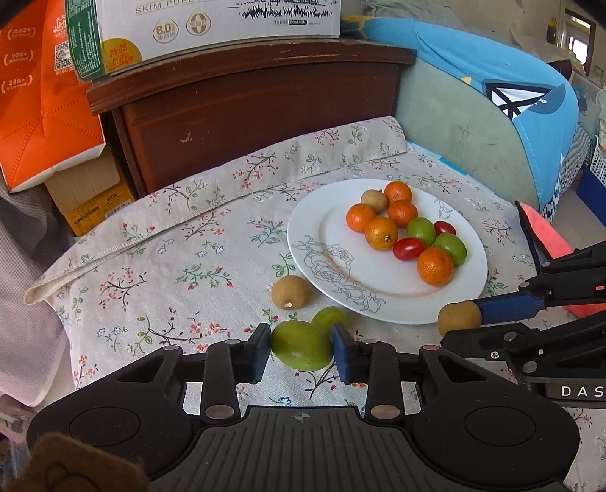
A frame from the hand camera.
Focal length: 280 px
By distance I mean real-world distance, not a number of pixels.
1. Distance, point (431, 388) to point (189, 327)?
8 inches
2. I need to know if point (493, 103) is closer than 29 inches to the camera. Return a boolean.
True
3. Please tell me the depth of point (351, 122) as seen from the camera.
16 inches
